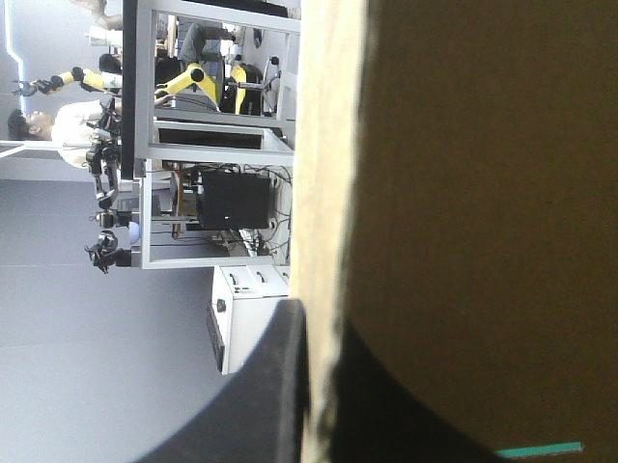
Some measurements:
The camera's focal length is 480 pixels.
Input: Can you tell me whether the surface at (154,368) or the surface at (226,39) is closer to the camera?
Output: The surface at (154,368)
